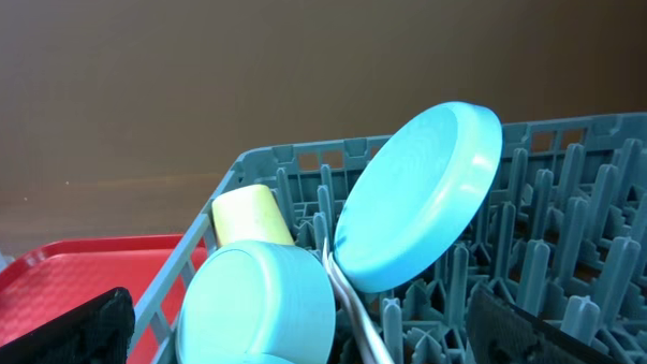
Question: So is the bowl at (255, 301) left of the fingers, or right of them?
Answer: For the bowl at (255, 301), it's left.

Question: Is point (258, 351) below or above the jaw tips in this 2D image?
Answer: In the 2D image, point (258, 351) is below the jaw tips.

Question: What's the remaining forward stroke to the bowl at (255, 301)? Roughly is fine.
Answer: 9 cm ahead.

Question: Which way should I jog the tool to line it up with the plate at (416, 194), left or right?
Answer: Right, judging by the image.

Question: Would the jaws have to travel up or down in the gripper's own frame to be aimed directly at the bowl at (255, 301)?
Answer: In the end effector's frame, pointing straight at the bowl at (255, 301) requires the gripper to move down.

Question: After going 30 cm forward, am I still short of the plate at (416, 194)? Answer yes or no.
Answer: No

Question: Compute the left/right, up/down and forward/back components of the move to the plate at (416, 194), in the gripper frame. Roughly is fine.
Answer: Move the gripper 8 cm to the right, 4 cm down and 15 cm forward.

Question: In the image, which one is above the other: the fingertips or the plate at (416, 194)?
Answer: In the image, the plate at (416, 194) is above the fingertips.

